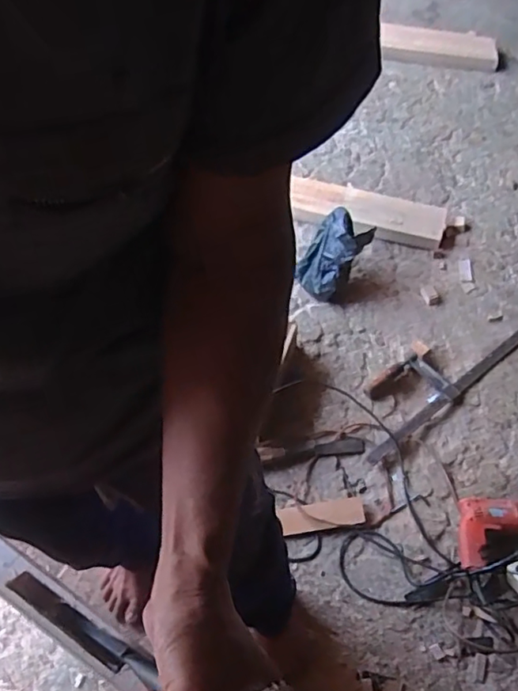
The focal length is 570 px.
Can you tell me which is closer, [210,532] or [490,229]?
[210,532]

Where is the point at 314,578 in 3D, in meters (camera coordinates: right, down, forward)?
(0.116, 0.487, 1.115)

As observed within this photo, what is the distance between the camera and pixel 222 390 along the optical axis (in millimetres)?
362

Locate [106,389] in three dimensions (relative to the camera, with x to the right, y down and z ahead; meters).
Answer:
(-0.101, 0.032, 0.383)

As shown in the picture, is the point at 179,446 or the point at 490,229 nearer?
the point at 179,446

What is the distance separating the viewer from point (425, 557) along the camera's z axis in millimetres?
1125

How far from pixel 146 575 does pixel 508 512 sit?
76.3cm

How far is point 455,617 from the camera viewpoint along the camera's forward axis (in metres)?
1.05

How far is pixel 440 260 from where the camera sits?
62.20 inches

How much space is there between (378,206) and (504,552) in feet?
3.13

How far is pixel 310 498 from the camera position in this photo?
1225 mm

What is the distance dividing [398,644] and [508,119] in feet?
5.21

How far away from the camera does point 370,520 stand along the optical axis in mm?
1192

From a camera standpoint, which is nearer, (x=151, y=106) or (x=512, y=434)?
(x=151, y=106)

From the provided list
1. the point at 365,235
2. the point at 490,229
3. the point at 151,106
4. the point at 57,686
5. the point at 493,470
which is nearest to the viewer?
the point at 151,106

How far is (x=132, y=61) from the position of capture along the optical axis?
0.701ft

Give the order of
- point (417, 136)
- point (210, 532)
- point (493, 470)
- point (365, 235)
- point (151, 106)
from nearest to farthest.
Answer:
point (151, 106) → point (210, 532) → point (493, 470) → point (365, 235) → point (417, 136)

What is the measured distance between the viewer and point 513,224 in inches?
65.27

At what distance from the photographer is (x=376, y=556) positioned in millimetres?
1144

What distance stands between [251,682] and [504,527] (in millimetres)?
965

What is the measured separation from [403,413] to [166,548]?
106.6 cm

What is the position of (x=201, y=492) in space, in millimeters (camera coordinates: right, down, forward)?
(-36, 95, 352)

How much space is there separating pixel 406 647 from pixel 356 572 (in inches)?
6.86
